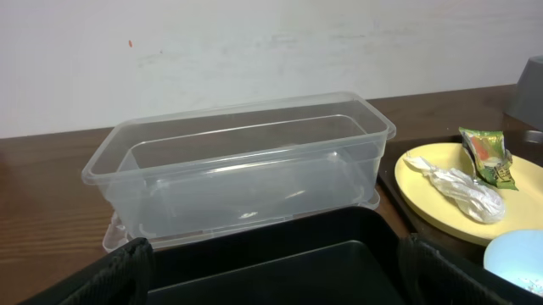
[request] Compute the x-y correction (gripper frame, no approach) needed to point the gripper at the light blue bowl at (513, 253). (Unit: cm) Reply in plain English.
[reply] To center the light blue bowl at (513, 253) on the tool axis, the gripper moves 20.1 centimeters right and 10.3 centimeters down.
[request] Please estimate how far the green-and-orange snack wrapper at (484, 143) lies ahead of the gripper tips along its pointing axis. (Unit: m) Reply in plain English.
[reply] To be level with the green-and-orange snack wrapper at (484, 143), the gripper must still advance 0.269 meters.
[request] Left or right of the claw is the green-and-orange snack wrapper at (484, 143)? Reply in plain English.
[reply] The green-and-orange snack wrapper at (484, 143) is positioned to the gripper's right.
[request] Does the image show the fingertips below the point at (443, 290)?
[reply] No.
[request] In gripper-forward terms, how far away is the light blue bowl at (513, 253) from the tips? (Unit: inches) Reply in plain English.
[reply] In the gripper's forward direction, the gap from the tips to the light blue bowl at (513, 253) measures 3.8 inches.
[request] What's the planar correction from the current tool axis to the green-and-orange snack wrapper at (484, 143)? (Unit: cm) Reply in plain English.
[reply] Aligning the claw with the green-and-orange snack wrapper at (484, 143) in the gripper's frame takes 28.6 centimeters right and 7.9 centimeters down.
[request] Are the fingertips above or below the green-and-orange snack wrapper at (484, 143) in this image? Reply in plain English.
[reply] In the image, the fingertips are below the green-and-orange snack wrapper at (484, 143).
